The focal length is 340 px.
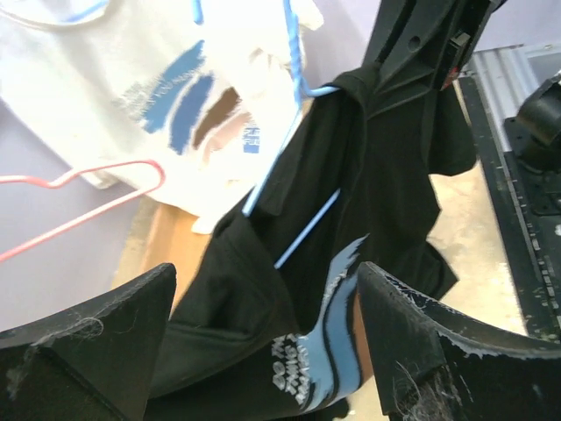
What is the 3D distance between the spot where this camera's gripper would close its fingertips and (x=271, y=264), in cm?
5.1

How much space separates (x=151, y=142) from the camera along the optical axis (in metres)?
0.621

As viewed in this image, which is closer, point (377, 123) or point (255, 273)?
point (255, 273)

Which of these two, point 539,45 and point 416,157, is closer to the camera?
point 416,157

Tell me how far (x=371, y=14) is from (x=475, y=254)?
0.489 m

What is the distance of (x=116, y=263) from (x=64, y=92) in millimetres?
342

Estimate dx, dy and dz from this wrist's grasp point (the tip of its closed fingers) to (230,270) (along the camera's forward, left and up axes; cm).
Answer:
(5.1, 2.3, -0.8)

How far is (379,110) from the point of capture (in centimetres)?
27.3

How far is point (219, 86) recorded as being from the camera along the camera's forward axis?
1.905ft

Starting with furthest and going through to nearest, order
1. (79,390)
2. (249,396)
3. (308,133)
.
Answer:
(249,396), (308,133), (79,390)

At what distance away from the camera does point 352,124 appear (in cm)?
24.0

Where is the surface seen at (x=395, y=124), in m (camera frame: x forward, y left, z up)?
(0.319, -0.104, 0.083)

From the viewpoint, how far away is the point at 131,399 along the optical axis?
104 millimetres

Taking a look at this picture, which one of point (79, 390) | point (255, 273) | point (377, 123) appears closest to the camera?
point (79, 390)

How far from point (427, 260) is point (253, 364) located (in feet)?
1.058

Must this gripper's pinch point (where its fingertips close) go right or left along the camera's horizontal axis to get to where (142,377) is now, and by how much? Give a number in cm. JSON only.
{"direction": "left", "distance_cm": 3.9}

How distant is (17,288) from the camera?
0.516 m

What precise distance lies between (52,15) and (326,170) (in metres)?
0.444

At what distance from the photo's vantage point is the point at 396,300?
3.97 inches

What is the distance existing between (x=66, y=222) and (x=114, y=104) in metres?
0.229

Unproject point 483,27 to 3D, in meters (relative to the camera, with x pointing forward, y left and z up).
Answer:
(0.228, -0.134, 0.126)

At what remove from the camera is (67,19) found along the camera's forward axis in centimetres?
44.4

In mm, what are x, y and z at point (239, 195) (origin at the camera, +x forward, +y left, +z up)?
(623, 82, 33)

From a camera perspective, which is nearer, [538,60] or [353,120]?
[353,120]

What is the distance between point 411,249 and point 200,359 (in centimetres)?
36.3

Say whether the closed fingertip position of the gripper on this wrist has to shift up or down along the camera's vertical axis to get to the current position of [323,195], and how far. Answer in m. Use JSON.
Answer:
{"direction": "up", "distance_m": 0.039}

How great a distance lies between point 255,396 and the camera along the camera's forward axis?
0.925ft
